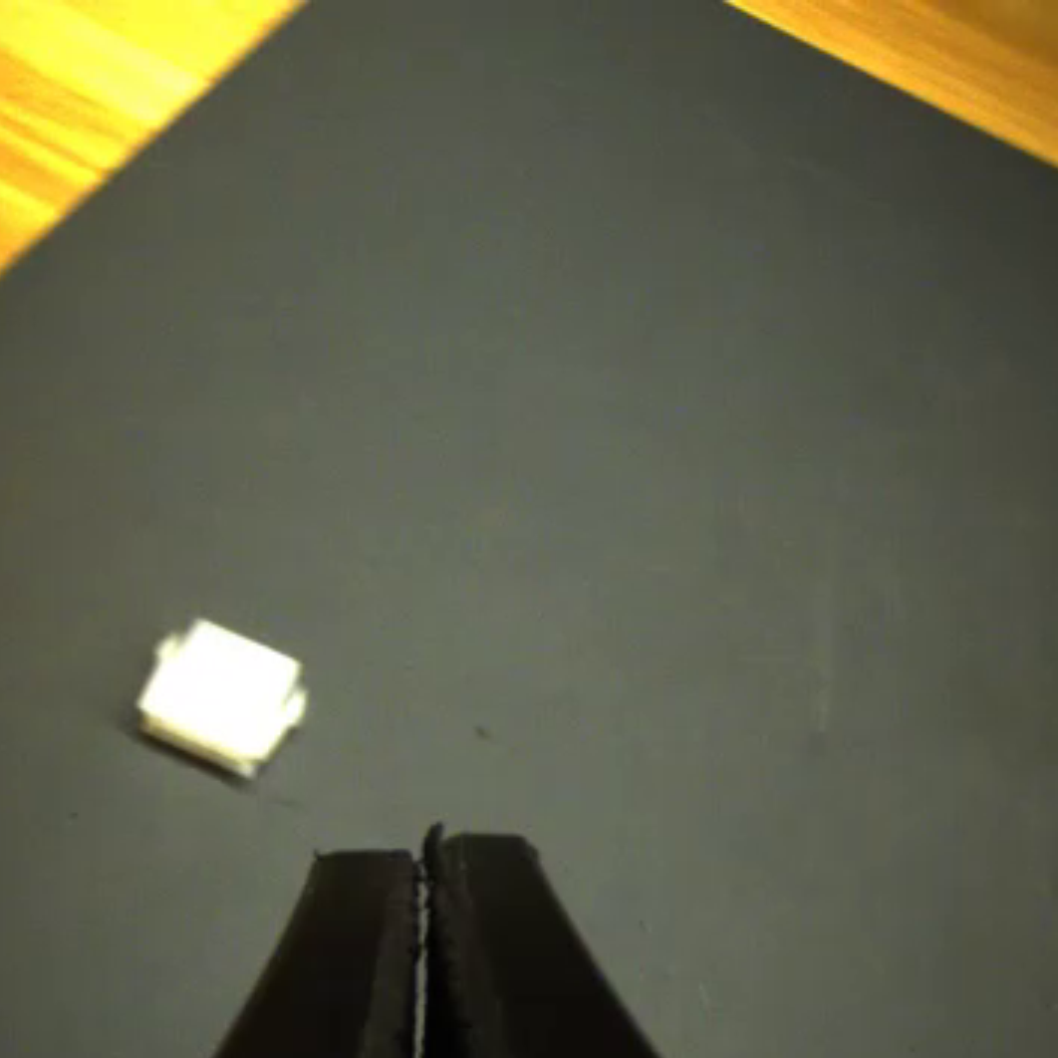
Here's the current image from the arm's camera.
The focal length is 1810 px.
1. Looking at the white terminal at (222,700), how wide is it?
2.5cm
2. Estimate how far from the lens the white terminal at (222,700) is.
29.9cm
